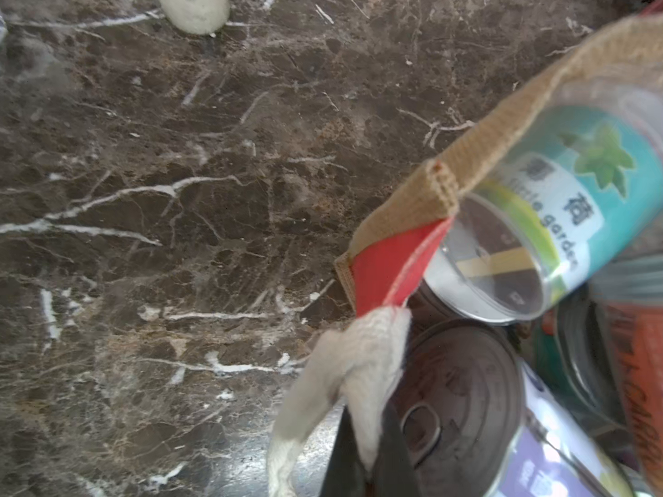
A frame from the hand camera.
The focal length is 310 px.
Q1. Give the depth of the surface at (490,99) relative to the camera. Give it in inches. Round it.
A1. 14 inches.

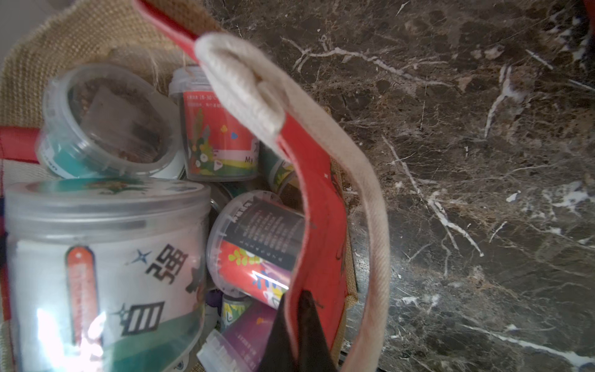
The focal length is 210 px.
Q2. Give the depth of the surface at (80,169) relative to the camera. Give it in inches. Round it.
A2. 4 inches.

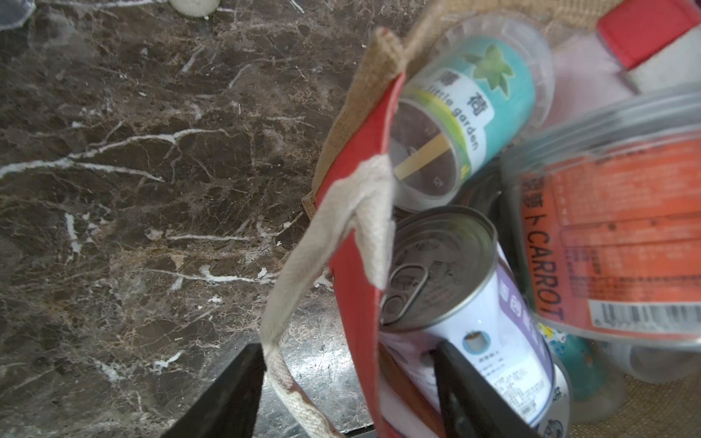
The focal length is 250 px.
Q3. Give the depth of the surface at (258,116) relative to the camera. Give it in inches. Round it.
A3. 12 inches.

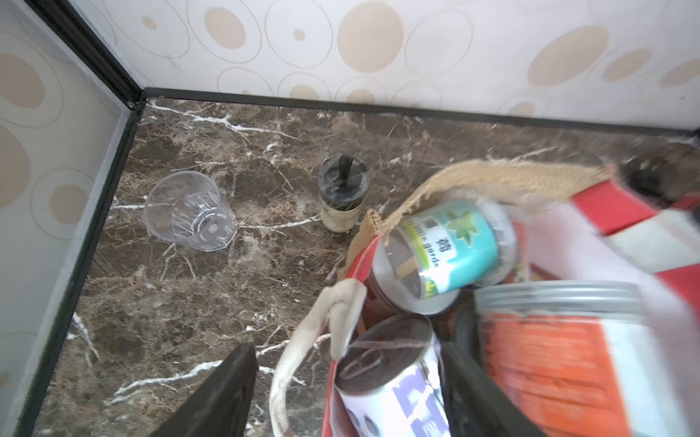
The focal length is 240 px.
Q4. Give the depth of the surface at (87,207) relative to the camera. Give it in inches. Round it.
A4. 16 inches.

